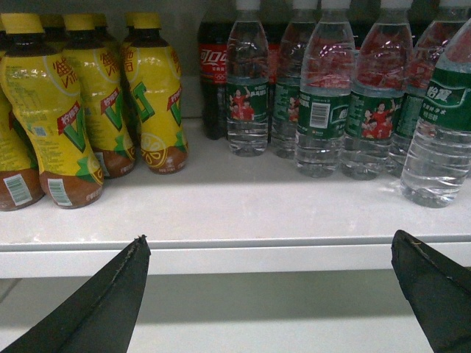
the yellow label at pixel (96, 66) side relative to gripper (left/right) = left
wrist image vertical delta from the gripper axis to the yellow label at pixel (96, 66) (inches) = up by 0.6
camera depth of the yellow label at pixel (96, 66) (inches) = 13.2
